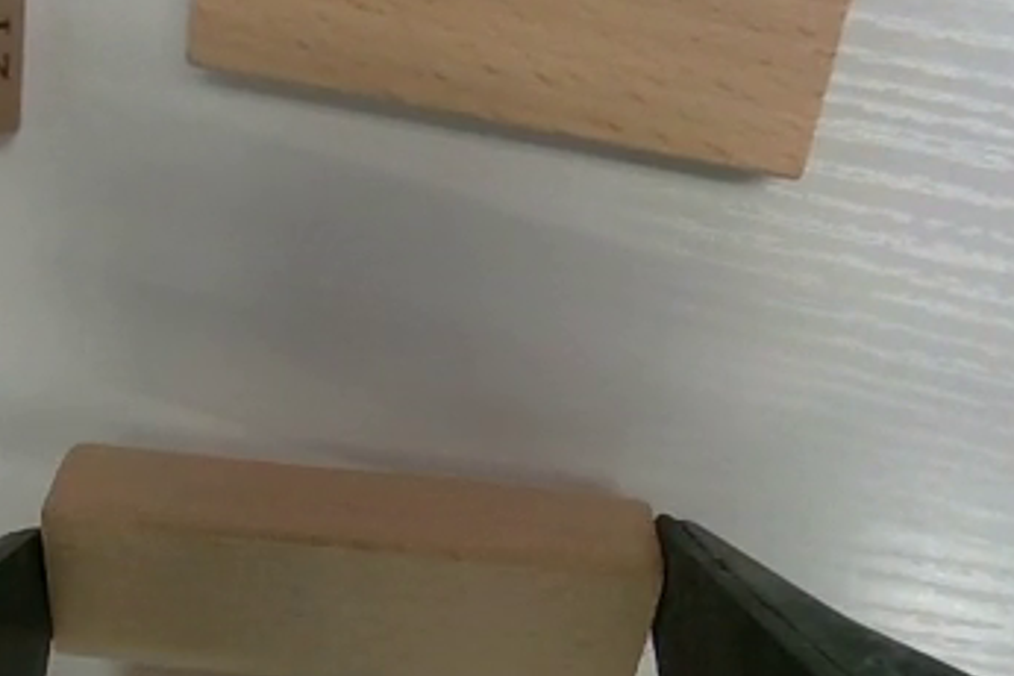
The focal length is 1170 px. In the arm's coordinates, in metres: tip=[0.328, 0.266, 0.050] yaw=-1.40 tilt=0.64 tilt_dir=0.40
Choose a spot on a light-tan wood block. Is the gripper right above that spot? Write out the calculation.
Light-tan wood block: at (351, 565)
Where the gripper would land: (350, 552)
Gap right in the image ≈ 0.002 m
Gap up in the image ≈ 0.002 m
Image right, in the arm's axes = (cos(yaw), sin(yaw)) = (cos(-1.40), sin(-1.40)) = (0.170, -0.985)
Image up, in the arm's axes = (-sin(yaw), cos(yaw)) = (0.985, 0.170)
Move = gap right × image right + gap up × image up = 0.002 × (0.170, -0.985) + 0.002 × (0.985, 0.170) = (0.002, -0.002) m
New position = tip + move = (0.328, 0.266) + (0.002, -0.002) = (0.330, 0.264) m
Distance to move = √(0.002² + (-0.002)²) = 0.003 m
Lined up (within 0.02 m)? 0.003 < 0.02, so yes
